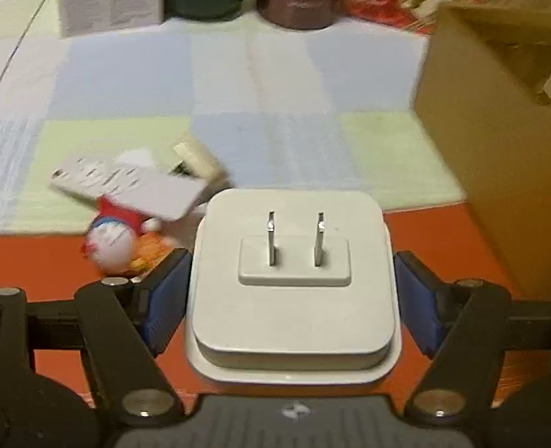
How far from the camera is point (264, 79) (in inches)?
20.69

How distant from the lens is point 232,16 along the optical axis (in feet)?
2.03

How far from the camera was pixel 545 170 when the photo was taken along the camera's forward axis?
0.31 metres

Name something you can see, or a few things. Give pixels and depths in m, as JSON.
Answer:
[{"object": "pale blue-and-green checked cloth", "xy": [148, 89], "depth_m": 0.492}, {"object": "white square power adapter", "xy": [291, 284], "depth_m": 0.129}]

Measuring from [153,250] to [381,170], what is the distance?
226 mm

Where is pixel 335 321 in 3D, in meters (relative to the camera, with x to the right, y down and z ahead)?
(0.015, 0.024, 0.122)

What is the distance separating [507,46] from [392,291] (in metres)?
0.45

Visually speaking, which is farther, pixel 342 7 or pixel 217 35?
pixel 342 7

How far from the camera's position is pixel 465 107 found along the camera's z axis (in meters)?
0.40

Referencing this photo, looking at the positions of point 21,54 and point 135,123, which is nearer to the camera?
point 135,123

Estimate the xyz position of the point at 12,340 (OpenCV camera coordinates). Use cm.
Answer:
(-4.6, 2.2, 7.8)

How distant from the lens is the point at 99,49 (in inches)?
21.07

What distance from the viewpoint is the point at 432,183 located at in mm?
437

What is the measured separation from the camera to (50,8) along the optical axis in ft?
1.95

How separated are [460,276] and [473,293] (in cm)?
29.1

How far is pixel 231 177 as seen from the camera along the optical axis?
42.1 centimetres

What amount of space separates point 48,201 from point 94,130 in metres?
0.10

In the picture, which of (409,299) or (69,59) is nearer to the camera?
(409,299)
